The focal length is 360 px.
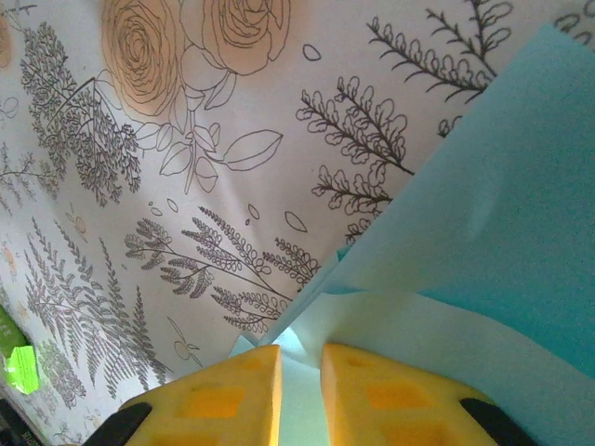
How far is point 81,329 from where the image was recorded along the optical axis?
19.5 centimetres

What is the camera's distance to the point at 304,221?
0.085 metres

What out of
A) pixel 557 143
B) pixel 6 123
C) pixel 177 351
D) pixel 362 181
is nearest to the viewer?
pixel 557 143

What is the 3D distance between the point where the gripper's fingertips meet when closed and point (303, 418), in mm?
21

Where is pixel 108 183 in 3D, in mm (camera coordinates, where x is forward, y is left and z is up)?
(134, 71, 15)

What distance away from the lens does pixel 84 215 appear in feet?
0.505

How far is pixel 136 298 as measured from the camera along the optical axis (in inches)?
5.77

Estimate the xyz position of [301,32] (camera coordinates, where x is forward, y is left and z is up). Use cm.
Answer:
(7.2, 0.0, 3.8)

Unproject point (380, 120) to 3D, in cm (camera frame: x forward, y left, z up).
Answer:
(6.8, -1.5, 1.9)

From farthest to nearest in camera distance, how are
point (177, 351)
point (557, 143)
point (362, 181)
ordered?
1. point (177, 351)
2. point (362, 181)
3. point (557, 143)

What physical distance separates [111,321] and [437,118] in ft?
0.546

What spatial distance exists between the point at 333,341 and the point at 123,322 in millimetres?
114

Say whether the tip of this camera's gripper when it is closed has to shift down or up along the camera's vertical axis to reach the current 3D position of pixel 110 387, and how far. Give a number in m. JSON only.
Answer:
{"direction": "down", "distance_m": 0.054}

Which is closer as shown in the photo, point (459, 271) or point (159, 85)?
point (459, 271)

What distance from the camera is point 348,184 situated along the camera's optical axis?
0.076 m

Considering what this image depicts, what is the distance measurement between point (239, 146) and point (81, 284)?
0.135 meters

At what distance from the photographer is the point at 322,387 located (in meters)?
0.092

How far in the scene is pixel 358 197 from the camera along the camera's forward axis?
7.5 cm

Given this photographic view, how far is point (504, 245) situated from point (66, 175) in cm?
16.4

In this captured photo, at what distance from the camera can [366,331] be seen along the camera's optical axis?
8.1 centimetres

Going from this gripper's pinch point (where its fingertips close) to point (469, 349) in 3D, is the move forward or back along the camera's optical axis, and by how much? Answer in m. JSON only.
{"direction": "back", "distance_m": 0.025}

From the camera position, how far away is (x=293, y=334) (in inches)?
3.77

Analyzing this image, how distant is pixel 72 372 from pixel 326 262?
0.222 m

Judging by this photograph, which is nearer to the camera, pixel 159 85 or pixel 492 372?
pixel 492 372

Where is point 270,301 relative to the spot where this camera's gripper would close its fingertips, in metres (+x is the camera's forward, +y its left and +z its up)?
(0.006, 0.009, 0.014)

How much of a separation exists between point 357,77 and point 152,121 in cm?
6.8

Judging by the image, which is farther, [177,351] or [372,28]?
[177,351]
